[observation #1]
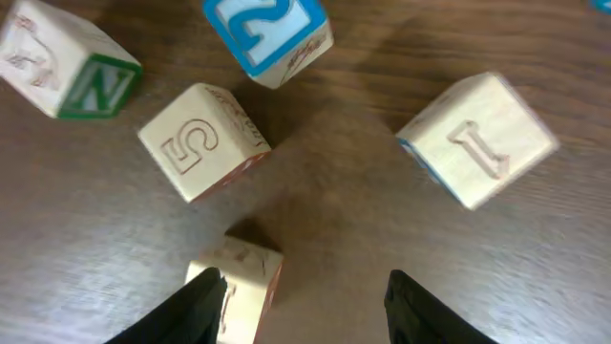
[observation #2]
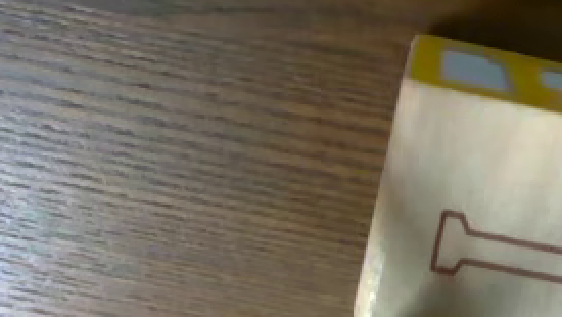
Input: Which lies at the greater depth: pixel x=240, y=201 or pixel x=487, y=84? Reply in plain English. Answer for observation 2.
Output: Pixel x=240, y=201 is further away.
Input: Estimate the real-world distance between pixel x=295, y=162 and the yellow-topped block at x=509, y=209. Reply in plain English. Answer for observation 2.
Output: About 4.5 centimetres, straight-line.
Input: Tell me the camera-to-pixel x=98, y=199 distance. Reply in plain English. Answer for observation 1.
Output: About 15.1 centimetres.
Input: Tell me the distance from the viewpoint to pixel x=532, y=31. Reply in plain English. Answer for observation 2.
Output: About 9.2 centimetres.
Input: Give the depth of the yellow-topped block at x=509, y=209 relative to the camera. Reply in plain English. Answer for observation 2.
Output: 7.0 centimetres, roughly.
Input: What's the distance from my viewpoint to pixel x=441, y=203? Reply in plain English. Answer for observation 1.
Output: Maybe 12.6 centimetres.
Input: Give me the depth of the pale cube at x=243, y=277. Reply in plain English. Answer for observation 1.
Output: Estimated at 11.2 centimetres.
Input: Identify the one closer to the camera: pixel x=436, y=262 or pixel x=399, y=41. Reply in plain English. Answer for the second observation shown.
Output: Pixel x=436, y=262 sits closer.
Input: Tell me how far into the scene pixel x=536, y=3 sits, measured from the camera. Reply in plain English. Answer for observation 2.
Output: Looks like 9.0 centimetres.
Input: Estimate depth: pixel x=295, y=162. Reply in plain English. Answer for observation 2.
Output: Depth: 10.9 centimetres.
